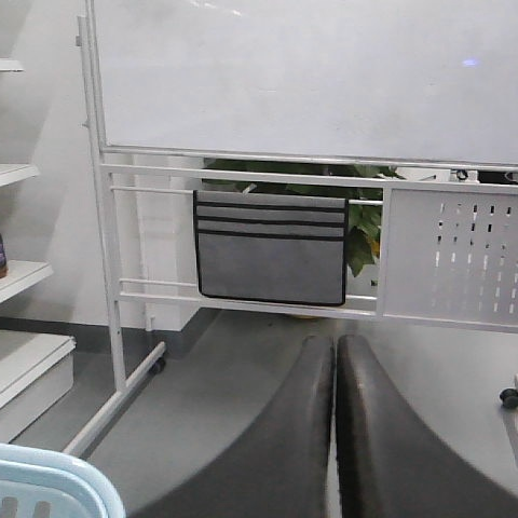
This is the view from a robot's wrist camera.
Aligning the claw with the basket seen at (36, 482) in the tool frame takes 151 millimetres left and 143 millimetres down.
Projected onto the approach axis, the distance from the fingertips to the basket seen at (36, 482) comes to 113 millimetres.
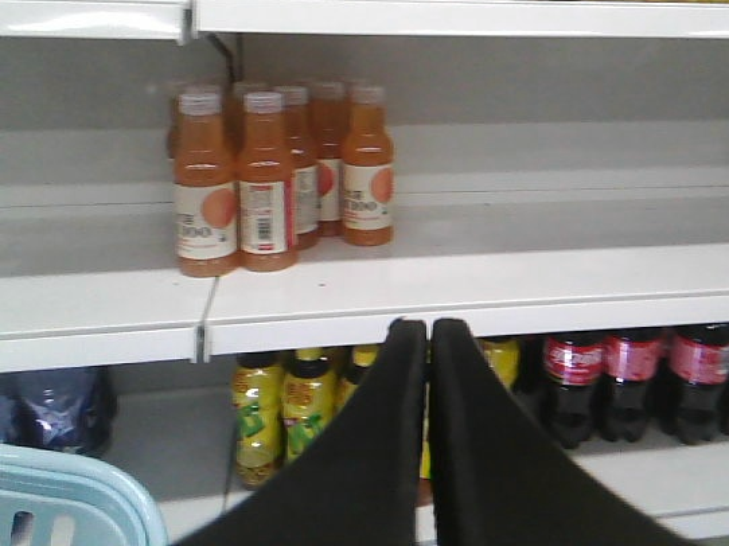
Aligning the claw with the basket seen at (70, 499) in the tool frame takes 157 millimetres left and 160 millimetres down.
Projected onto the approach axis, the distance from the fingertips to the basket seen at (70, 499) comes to 132 millimetres.
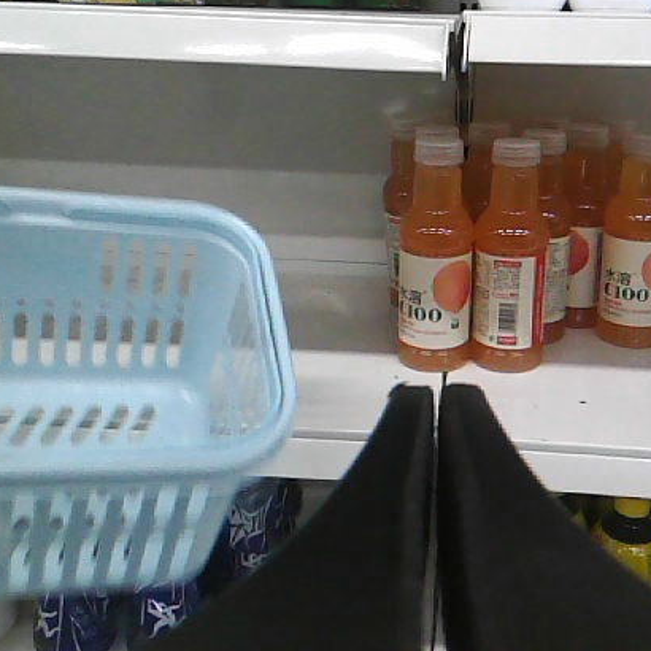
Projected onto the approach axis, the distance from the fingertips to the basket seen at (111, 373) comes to 338 millimetres.
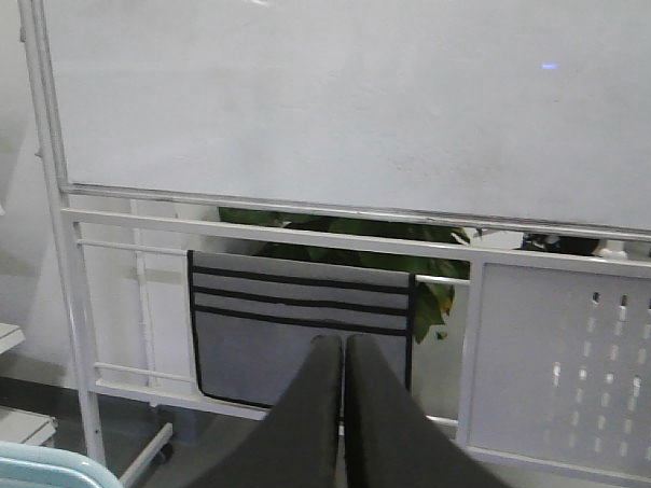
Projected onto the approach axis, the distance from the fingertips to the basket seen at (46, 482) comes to 122 millimetres.
